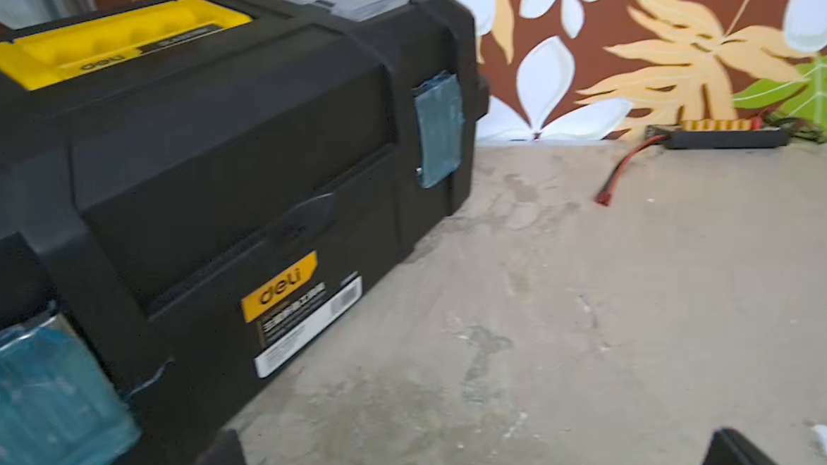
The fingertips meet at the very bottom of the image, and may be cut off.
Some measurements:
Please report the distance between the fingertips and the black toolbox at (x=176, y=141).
18 centimetres
